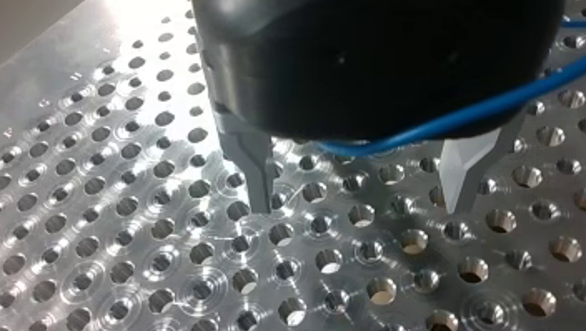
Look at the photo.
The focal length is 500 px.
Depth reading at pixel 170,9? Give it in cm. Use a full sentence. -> The estimated depth of pixel 170,9 from the camera is 27.3 cm.
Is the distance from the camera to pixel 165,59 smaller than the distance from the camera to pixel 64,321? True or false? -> False
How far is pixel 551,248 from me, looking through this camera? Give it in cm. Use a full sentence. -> From the viewpoint of this photo, pixel 551,248 is 15.3 cm away.
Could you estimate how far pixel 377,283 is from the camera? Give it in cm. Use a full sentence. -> The range from the camera to pixel 377,283 is 15.7 cm.
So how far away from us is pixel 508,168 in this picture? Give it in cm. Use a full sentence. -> Looking through the camera, pixel 508,168 is about 17.0 cm away.
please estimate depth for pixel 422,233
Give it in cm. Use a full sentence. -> Pixel 422,233 lies at roughly 16.3 cm from the camera.
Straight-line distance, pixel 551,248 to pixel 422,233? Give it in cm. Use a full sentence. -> The estimated distance from pixel 422,233 to pixel 551,248 is 4.0 cm.
